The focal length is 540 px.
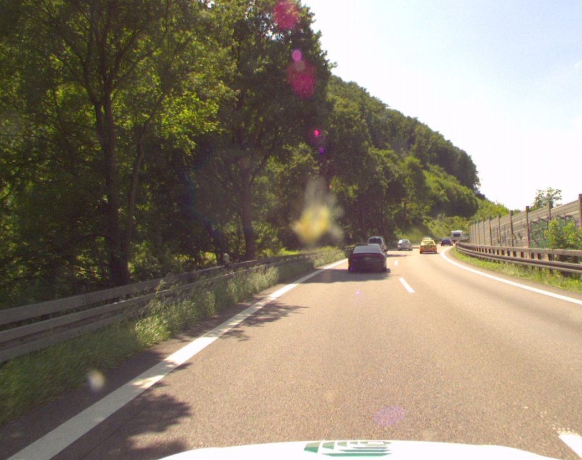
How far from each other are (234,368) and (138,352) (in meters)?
1.84

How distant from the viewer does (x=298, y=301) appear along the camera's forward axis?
13787 millimetres

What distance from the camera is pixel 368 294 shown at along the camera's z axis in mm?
15313

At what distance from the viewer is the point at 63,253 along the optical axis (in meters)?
16.5

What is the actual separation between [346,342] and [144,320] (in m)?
3.47

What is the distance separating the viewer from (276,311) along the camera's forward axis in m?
11.9

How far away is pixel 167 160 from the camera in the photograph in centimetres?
2629

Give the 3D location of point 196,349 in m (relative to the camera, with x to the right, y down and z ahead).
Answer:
(-1.32, 1.71, 7.90)

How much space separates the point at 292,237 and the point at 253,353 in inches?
1864

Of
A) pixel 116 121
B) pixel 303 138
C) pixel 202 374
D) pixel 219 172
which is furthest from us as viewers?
pixel 219 172

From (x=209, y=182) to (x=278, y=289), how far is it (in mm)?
14624

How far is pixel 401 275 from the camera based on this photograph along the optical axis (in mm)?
23389

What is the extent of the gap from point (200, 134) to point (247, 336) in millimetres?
17375

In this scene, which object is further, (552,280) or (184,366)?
(552,280)

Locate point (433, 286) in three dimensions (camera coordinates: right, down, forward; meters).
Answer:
(4.94, 1.89, 17.88)

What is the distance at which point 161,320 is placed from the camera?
915 centimetres

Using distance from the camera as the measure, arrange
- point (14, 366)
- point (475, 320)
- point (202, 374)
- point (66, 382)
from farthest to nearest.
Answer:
point (475, 320) → point (202, 374) → point (66, 382) → point (14, 366)

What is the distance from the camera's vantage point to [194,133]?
75.9 feet

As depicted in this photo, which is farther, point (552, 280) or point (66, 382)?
point (552, 280)

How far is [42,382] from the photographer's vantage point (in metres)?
5.50

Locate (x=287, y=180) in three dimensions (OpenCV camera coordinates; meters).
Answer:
(-0.11, -4.62, 51.39)

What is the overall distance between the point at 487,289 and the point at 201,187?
56.0 feet

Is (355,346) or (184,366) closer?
(184,366)
